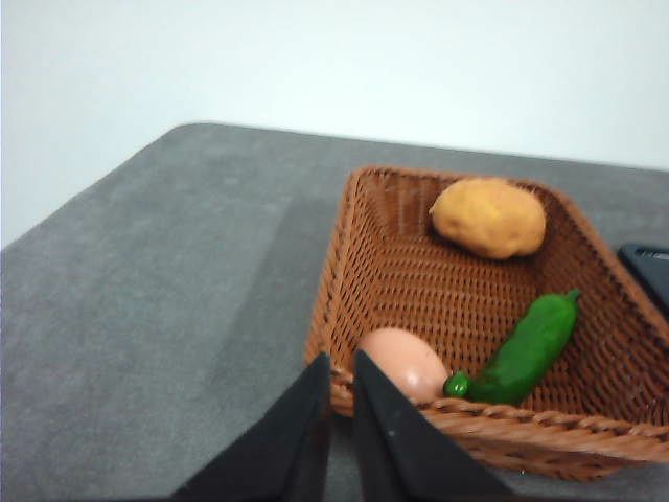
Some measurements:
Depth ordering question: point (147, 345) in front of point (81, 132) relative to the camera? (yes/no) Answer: yes
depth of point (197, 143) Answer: approximately 65.1 cm
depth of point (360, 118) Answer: approximately 72.1 cm
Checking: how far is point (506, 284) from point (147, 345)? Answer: approximately 27.1 cm
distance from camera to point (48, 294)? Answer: approximately 34.4 cm
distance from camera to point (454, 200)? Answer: approximately 39.1 cm
